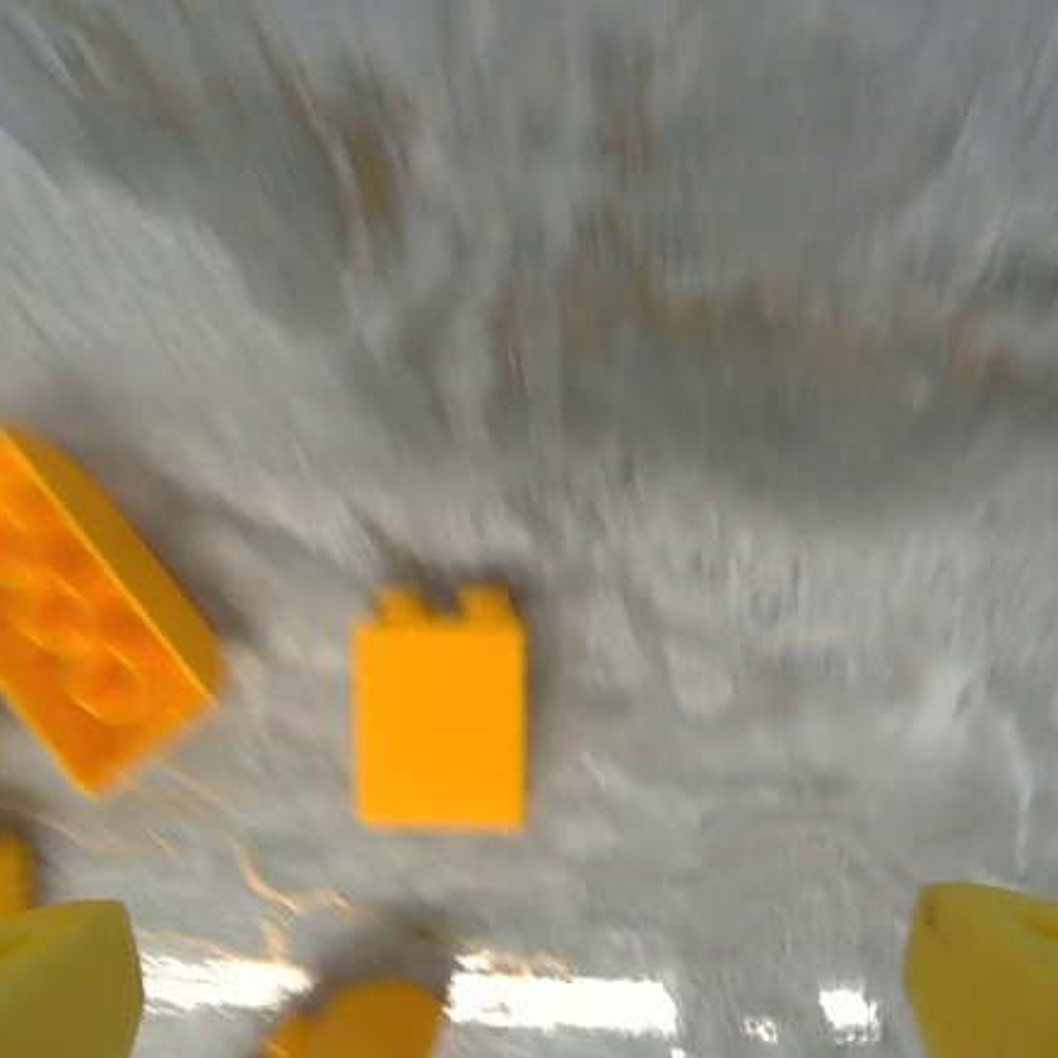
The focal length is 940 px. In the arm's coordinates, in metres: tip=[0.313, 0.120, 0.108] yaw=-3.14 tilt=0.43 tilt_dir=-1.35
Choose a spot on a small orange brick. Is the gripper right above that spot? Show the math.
Small orange brick: at (439, 712)
Spot straight below the gripper: (566, 748)
Gap right in the picture ≈ -0.022 m
Gap up in the picture ≈ 0.010 m
Picture right, in the arm's axes = (cos(yaw), sin(yaw)) = (cos(-3.14), sin(-3.14)) = (-1.000, -0.002)
Picture up, in the arm's axes = (-sin(yaw), cos(yaw)) = (0.002, -1.000)
Move = gap right × picture right + gap up × picture up = -0.022 × (-1.000, -0.002) + 0.010 × (0.002, -1.000) = (0.022, -0.010) m
New position = tip + move = (0.313, 0.120) + (0.022, -0.010) = (0.335, 0.110) m
Distance to move = √(0.022² + (-0.010)²) = 0.024 m
Lined up (within 0.02 m)? 0.024 ≥ 0.02, so no
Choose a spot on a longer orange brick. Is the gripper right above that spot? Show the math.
Longer orange brick: at (51, 601)
Spot straight below the gripper: (566, 748)
Gap right in the picture ≈ -0.093 m
Gap up in the picture ≈ 0.031 m
Picture right, in the arm's axes = (cos(yaw), sin(yaw)) = (cos(-3.14), sin(-3.14)) = (-1.000, -0.002)
Picture up, in the arm's axes = (-sin(yaw), cos(yaw)) = (0.002, -1.000)
Move = gap right × picture right + gap up × picture up = -0.093 × (-1.000, -0.002) + 0.031 × (0.002, -1.000) = (0.093, -0.031) m
New position = tip + move = (0.313, 0.120) + (0.093, -0.031) = (0.406, 0.089) m
Distance to move = √(0.093² + (-0.031)²) = 0.098 m
Lined up (within 0.02 m)? 0.098 ≥ 0.02, so no
